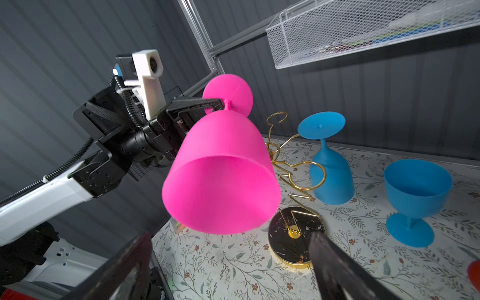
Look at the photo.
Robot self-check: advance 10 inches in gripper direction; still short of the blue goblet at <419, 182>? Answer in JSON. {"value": false}
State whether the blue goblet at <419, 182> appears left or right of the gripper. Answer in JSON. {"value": "right"}
